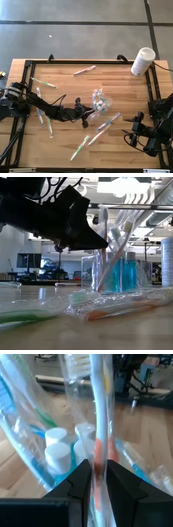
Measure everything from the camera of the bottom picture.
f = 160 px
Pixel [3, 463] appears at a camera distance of 254 millimeters.
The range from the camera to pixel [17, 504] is 35 millimeters.
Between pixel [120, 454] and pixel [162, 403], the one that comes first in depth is pixel [120, 454].
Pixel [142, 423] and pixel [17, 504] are 376 millimeters apart.
